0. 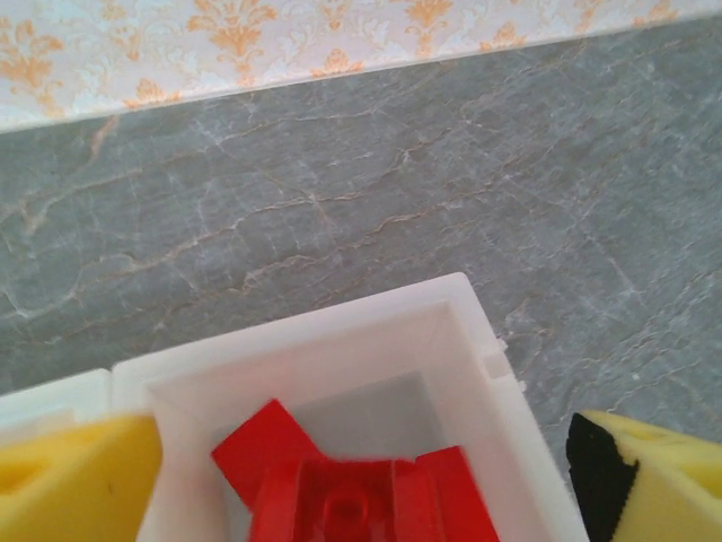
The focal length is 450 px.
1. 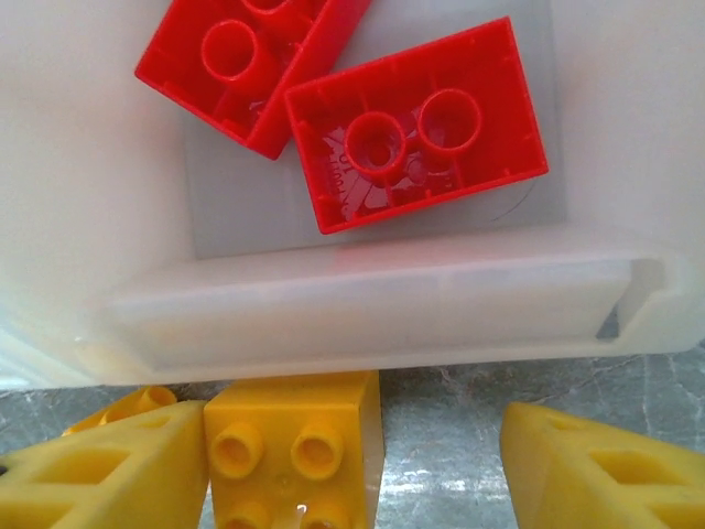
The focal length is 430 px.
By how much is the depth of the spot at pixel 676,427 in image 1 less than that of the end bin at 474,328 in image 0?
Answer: 1.4 inches.
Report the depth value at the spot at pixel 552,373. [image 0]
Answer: 8.5 inches.
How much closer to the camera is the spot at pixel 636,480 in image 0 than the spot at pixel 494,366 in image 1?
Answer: 1.8 inches.
